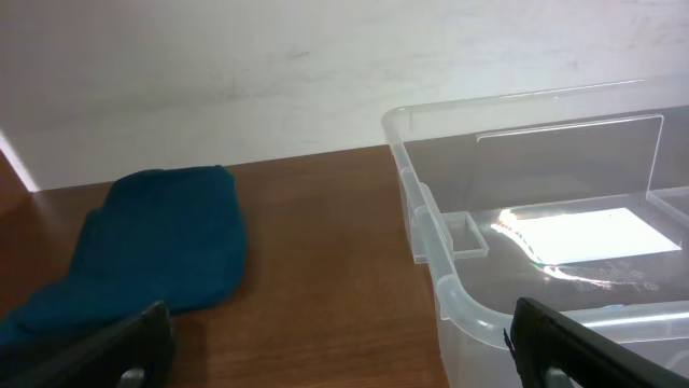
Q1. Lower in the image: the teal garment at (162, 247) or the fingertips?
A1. the fingertips

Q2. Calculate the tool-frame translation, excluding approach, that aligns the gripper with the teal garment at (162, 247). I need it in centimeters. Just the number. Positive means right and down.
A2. (-19.1, 13.6)

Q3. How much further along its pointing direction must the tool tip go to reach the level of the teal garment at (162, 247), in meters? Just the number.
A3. 0.230

